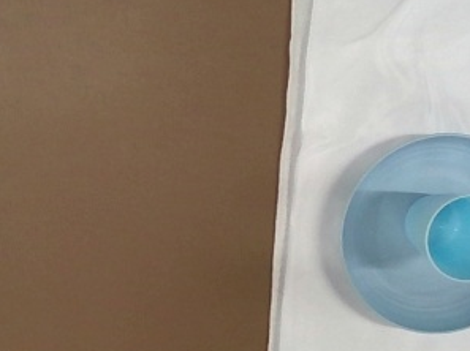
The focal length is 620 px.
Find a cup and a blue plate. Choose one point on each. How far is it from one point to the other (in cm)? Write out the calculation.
Cup: at (464, 233), depth ≈ 57.4 cm
Blue plate: at (393, 277), depth ≈ 61.4 cm
Gap in the image plane ≈ 7.1 cm
Depth gap = 61.4 − 57.4 = 4.0 cm
Straight-line distance = √(gap in the image plane² + depth gap²) = √(7.1² + 4.0²) = 8.1 cm
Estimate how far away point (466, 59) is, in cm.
59.1
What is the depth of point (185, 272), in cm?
62.5
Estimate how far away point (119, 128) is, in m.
0.605
